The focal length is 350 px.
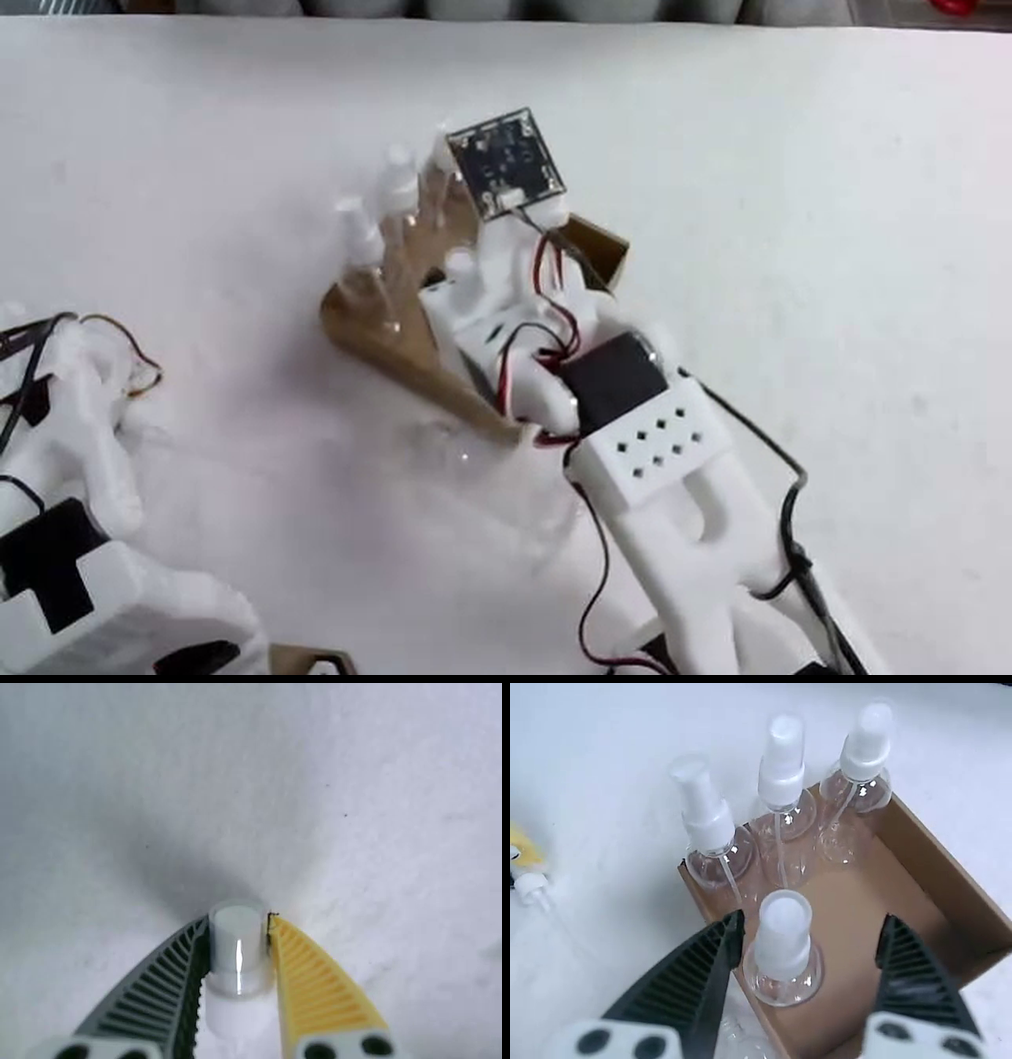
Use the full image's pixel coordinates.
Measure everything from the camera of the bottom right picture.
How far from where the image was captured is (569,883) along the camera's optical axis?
294mm

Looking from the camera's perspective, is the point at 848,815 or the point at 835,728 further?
the point at 835,728

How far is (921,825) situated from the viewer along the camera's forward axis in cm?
24.5

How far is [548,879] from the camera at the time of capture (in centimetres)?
29.6

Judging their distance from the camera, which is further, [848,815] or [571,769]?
[571,769]

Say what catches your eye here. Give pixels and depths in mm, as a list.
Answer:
- cardboard box (937, 880): 257 mm

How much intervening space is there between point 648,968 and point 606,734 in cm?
23.6

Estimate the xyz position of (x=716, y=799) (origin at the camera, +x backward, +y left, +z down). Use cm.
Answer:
(-16.2, 2.4, -3.3)

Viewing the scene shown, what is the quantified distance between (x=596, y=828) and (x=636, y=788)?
0.050 metres

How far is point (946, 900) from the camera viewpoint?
0.854 ft

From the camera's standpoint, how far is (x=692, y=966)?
101 mm

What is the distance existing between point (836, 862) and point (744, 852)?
11.2 cm

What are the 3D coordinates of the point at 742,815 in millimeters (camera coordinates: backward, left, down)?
(-311, 23, -50)

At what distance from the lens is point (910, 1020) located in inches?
3.02

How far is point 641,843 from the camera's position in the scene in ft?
0.999

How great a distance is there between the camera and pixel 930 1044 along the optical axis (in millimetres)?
72

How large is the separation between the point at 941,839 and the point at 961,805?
0.039 metres
